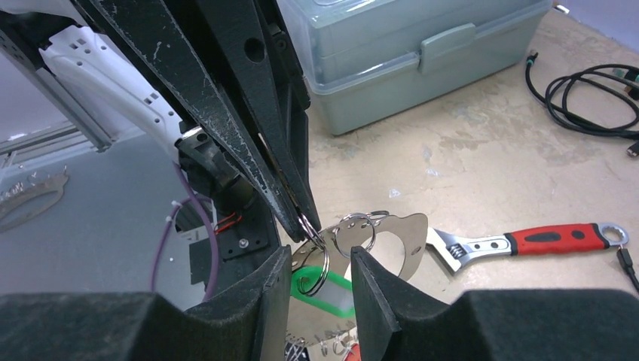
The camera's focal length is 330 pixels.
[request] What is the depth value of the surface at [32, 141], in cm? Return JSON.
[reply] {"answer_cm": 73.9}
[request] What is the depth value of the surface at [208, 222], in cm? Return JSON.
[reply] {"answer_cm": 48.9}
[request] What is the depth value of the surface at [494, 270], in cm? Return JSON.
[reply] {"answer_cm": 39.3}
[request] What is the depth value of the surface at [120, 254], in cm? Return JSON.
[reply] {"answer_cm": 49.4}
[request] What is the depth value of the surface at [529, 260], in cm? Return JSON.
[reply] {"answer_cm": 39.3}
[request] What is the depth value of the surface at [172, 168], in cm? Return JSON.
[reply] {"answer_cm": 59.1}
